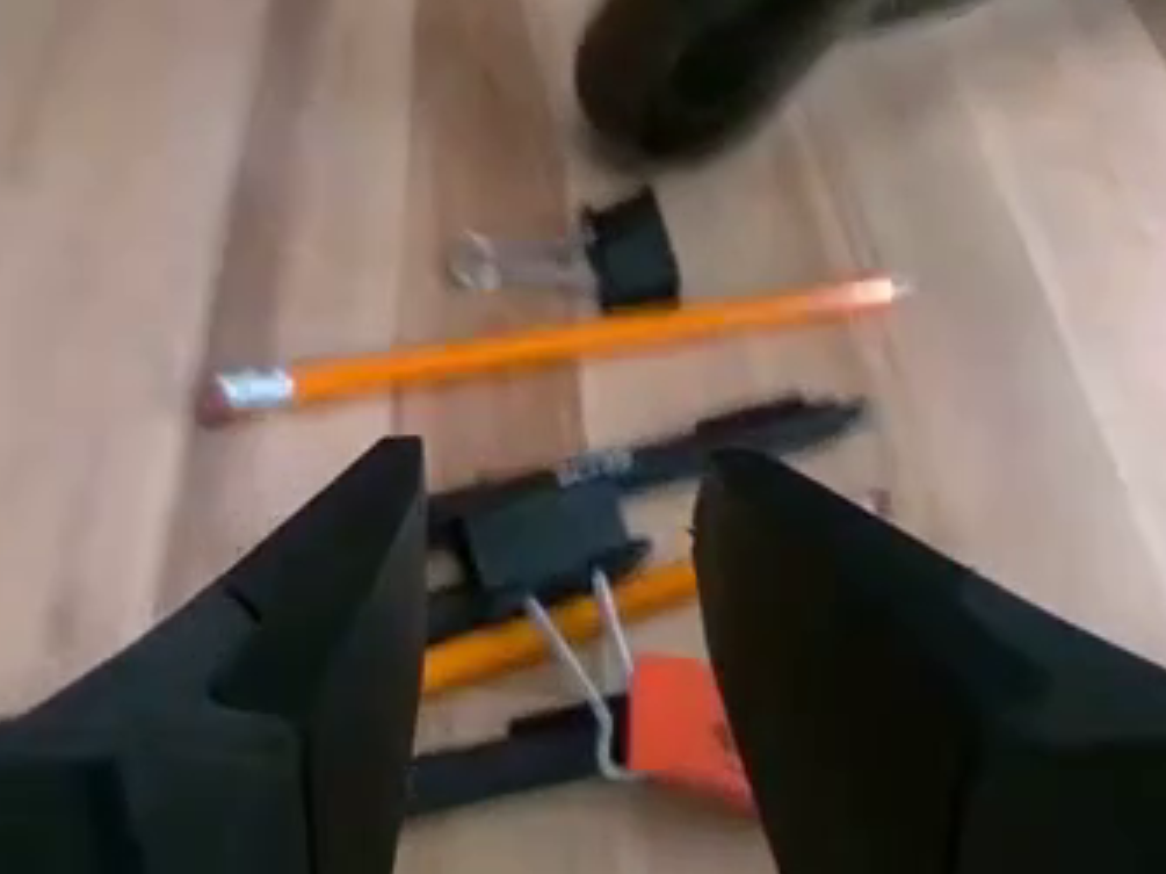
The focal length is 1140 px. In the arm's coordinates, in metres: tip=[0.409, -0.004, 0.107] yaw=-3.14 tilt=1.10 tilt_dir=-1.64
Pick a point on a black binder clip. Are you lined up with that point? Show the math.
Black binder clip: at (544, 520)
Spot straight below the gripper: (431, 839)
Offset right in the image: about 0.019 m
Offset up in the image: about 0.057 m
Image right, in the arm's axes = (cos(yaw), sin(yaw)) = (cos(-3.14), sin(-3.14)) = (-1.000, -0.002)
Image up, in the arm's axes = (-sin(yaw), cos(yaw)) = (0.002, -1.000)
Move = offset right * image right + offset up * image up = 0.019 * (-1.000, -0.002) + 0.057 * (0.002, -1.000) = (-0.019, -0.057) m
Goal = tip + move = (0.409, -0.004) + (-0.019, -0.057) = (0.390, -0.061) m
Length of the move = sqrt((-0.019)^2 + (-0.057)^2) = 0.060 m
Lined up (within 0.02 m)? 0.060 >= 0.02, so no
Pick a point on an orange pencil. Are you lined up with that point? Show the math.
Orange pencil: at (548, 353)
Spot straight below the gripper: (431, 839)
Offset right in the image: about 0.023 m
Offset up in the image: about 0.104 m
Image right, in the arm's axes = (cos(yaw), sin(yaw)) = (cos(-3.14), sin(-3.14)) = (-1.000, -0.002)
Image up, in the arm's axes = (-sin(yaw), cos(yaw)) = (0.002, -1.000)
Move = offset right * image right + offset up * image up = 0.023 * (-1.000, -0.002) + 0.104 * (0.002, -1.000) = (-0.023, -0.104) m
Goal = tip + move = (0.409, -0.004) + (-0.023, -0.104) = (0.386, -0.108) m
Length of the move = sqrt((-0.023)^2 + (-0.104)^2) = 0.107 m
Lined up (within 0.02 m)? 0.107 >= 0.02, so no
